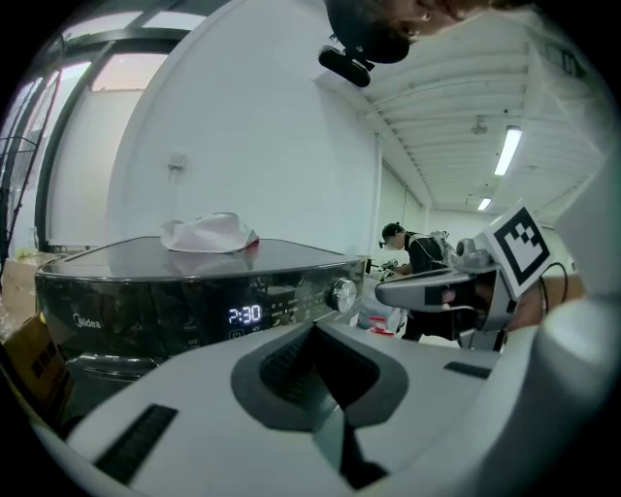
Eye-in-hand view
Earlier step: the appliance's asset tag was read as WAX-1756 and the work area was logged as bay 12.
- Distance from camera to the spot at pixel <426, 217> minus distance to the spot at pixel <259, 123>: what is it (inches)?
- 126.3 in
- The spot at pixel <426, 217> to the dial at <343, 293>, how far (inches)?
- 209.2 in
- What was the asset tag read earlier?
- The asset tag was read as WAX-1756.
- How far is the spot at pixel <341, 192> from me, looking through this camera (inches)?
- 51.9 in
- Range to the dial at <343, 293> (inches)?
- 9.8 in
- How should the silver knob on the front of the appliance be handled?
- Grip it gently around its rim and turn it slowly, without pulling on it.
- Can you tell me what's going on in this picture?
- A wide-angle gripper view shows a black Midea appliance with a white cloth-like item on top, in a white room where a person in dark clothes and a cap stands in the background.
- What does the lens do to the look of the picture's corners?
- It leaves them dark, fisheye-style.
